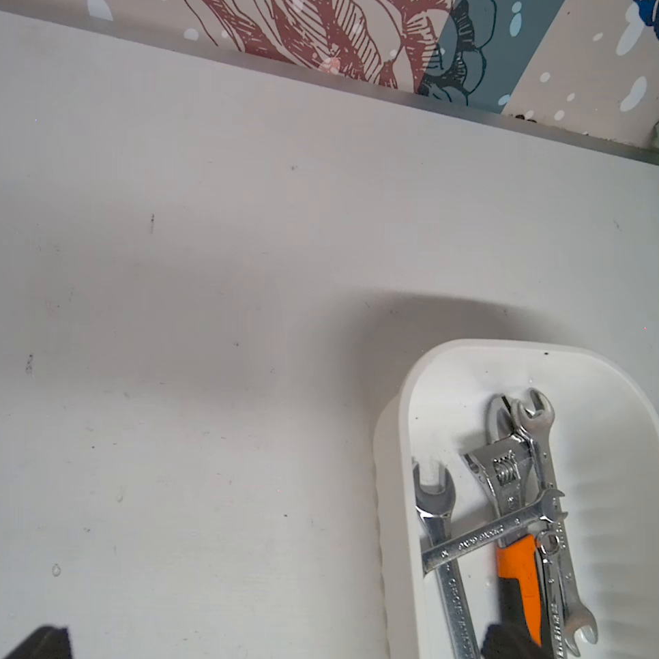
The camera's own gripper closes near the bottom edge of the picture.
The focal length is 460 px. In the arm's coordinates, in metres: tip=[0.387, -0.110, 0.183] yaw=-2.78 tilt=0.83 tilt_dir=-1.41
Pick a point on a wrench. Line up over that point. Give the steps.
Wrench: at (434, 501)
Where the gripper would land: (214, 588)
Offset right in the picture ~ 0.137 m
Offset up in the picture ~ 0.046 m
Picture right, in the arm's axes = (cos(yaw), sin(yaw)) = (cos(-2.78), sin(-2.78)) = (-0.935, -0.354)
Picture up, in the arm's axes = (-sin(yaw), cos(yaw)) = (0.354, -0.935)
Move = offset right * picture right + offset up * picture up = 0.137 * (-0.935, -0.354) + 0.046 * (0.354, -0.935) = (-0.112, -0.092) m
New position = tip + move = (0.387, -0.110) + (-0.112, -0.092) = (0.275, -0.202) m
Length of the move = sqrt((-0.112)**2 + (-0.092)**2) = 0.145 m
Lined up already (within 0.02 m)? 0.145 >= 0.02, so no
